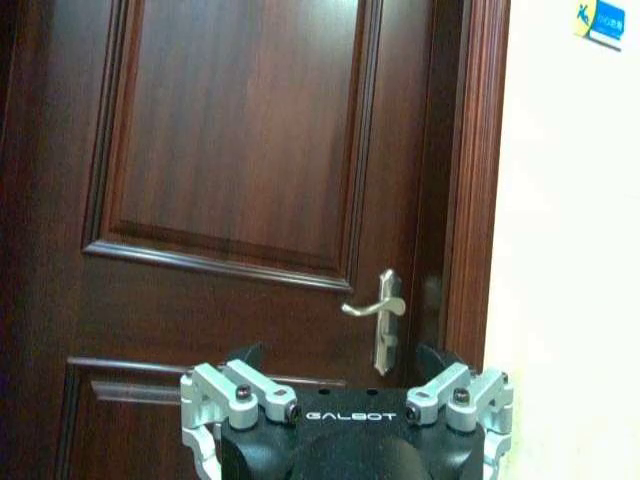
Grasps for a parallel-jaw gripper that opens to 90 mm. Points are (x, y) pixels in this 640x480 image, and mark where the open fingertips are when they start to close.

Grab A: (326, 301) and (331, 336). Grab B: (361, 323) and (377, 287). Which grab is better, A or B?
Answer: B

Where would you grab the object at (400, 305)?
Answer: [[367, 293], [367, 320]]

